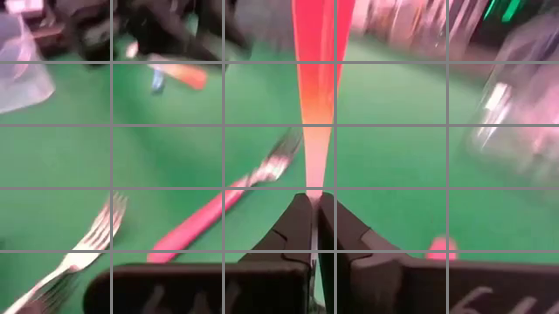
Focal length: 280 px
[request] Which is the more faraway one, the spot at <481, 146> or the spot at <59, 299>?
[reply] spot at <481, 146>
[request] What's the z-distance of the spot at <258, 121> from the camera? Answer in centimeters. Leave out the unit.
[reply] 37.5
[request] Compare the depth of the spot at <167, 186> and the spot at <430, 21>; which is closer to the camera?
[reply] spot at <167, 186>
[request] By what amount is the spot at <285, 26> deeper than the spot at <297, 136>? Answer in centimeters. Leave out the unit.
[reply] 11.6
